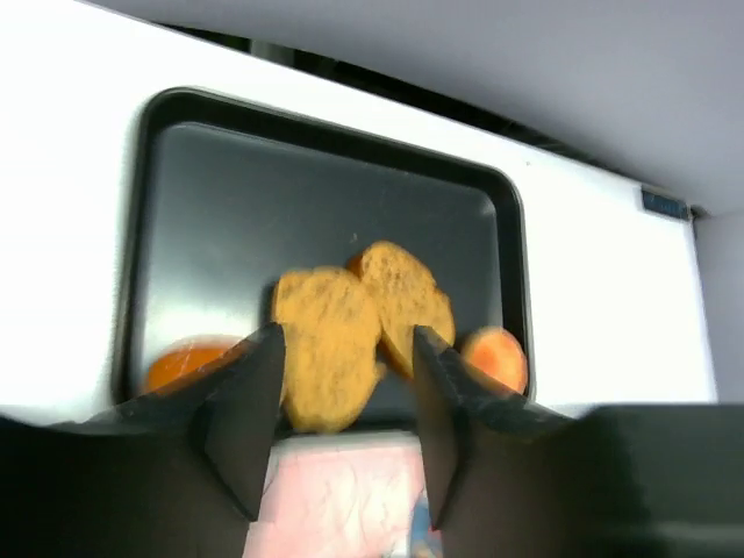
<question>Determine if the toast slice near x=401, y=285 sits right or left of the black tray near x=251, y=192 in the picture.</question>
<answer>Right</answer>
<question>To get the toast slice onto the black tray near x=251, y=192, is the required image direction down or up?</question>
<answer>Up</answer>
